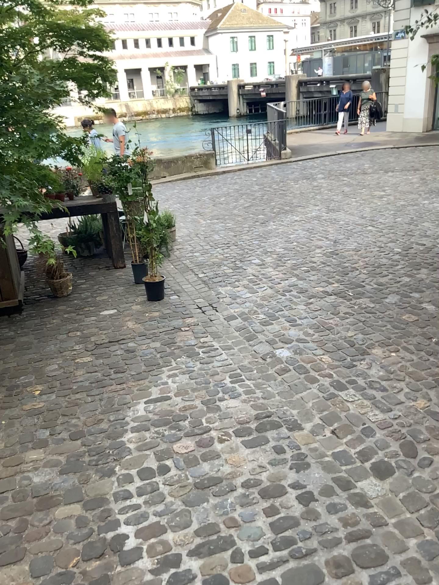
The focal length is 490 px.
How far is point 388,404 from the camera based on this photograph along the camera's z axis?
257cm

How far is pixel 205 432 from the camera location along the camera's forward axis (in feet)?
8.11

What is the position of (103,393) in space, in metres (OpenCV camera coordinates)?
(-0.69, 0.64, 2.91)

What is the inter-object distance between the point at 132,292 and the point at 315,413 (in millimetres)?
2540

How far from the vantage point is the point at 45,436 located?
2523mm

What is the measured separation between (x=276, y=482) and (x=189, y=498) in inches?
14.9

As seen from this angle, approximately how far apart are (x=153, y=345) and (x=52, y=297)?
1.51 m

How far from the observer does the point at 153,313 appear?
13.4 ft

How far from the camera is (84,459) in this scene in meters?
2.33

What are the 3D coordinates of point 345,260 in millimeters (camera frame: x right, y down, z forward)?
(1278, -258, 4922)

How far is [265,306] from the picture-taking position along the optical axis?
4.03m

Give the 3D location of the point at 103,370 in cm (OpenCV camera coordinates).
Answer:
(-75, 55, 319)

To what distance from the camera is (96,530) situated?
1.92 metres

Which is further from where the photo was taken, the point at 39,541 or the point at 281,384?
the point at 281,384

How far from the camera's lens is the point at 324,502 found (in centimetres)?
198

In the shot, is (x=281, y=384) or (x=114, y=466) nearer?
(x=114, y=466)

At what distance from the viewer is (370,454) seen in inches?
87.6

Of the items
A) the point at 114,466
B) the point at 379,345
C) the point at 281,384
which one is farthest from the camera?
the point at 379,345

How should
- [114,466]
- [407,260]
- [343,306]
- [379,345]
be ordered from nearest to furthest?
[114,466], [379,345], [343,306], [407,260]

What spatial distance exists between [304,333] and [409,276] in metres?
1.47

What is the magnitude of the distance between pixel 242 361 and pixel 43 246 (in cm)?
141

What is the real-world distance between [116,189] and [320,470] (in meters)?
3.30

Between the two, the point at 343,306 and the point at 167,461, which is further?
the point at 343,306
